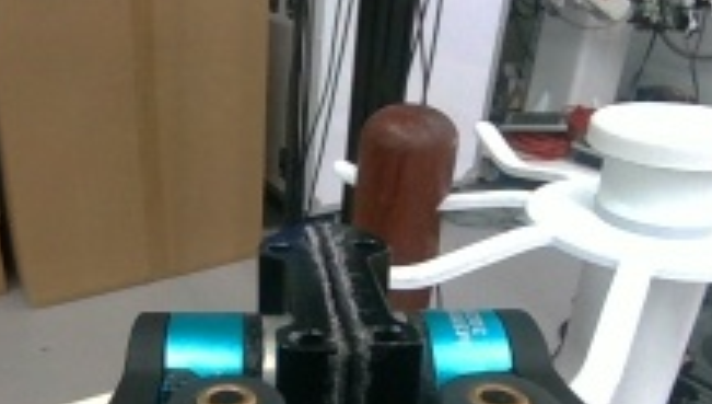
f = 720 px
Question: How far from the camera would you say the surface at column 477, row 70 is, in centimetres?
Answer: roughly 250.3 cm

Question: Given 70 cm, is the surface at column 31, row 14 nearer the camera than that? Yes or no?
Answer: no

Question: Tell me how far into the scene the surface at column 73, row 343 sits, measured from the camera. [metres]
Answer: roughly 1.734 m

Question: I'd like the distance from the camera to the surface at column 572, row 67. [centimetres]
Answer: roughly 295.8 cm

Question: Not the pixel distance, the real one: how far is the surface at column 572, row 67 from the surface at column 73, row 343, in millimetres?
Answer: roughly 2151 mm

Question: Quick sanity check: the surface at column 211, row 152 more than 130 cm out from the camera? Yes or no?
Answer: yes

